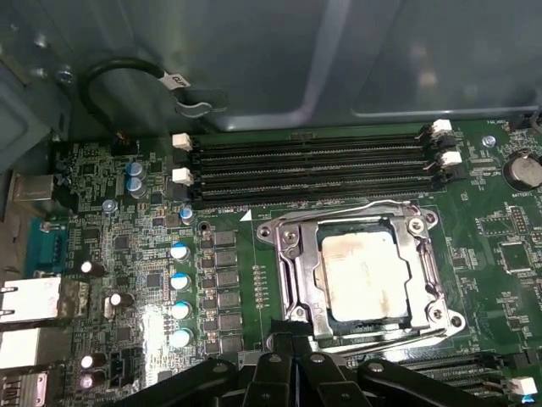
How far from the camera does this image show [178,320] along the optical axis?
0.542 feet

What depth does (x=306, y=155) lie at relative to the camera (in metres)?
0.197

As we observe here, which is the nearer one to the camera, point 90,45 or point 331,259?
point 90,45

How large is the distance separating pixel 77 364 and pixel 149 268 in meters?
0.054

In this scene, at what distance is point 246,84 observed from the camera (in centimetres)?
17.2

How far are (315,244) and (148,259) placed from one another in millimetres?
88

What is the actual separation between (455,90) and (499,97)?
3.5 centimetres

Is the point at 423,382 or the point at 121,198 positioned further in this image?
the point at 121,198

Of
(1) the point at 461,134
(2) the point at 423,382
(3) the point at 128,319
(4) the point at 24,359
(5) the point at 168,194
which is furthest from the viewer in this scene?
(1) the point at 461,134

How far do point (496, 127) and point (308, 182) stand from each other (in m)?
0.133

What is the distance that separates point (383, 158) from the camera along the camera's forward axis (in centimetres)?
19.9

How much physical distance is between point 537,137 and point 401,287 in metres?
0.144

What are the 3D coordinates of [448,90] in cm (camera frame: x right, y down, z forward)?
(10.1, -6.7, 18.8)

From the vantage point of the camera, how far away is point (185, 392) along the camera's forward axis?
0.094 meters

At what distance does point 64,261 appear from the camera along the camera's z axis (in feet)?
0.562

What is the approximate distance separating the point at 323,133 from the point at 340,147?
0.014 m

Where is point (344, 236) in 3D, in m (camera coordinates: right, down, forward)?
(0.039, 0.015, 0.178)

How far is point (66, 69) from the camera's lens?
14.2 centimetres

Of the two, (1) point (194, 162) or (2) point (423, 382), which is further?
(1) point (194, 162)

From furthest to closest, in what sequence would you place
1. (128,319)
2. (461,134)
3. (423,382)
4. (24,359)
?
(461,134) → (128,319) → (24,359) → (423,382)

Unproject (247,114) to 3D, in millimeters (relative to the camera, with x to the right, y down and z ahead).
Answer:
(-13, -55, 197)

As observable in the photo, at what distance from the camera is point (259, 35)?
143 millimetres

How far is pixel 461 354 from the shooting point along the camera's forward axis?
17.0 cm
